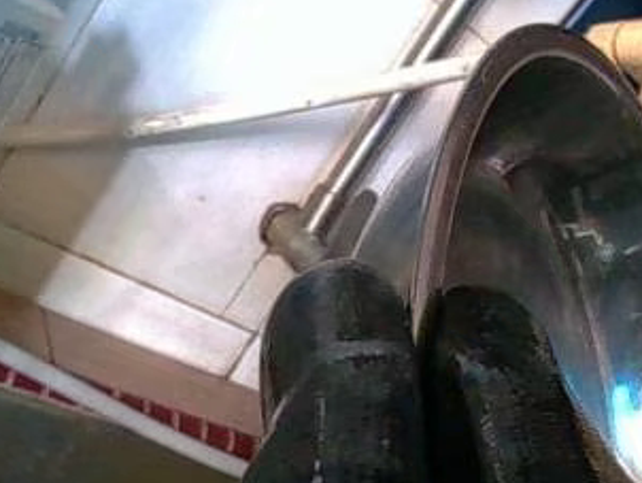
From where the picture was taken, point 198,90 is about 47cm away.
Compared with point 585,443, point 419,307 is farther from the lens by 3cm.
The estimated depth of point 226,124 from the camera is 49cm.
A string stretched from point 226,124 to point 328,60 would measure 7cm.
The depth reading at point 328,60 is 49cm.
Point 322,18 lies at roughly 48cm from the camera.
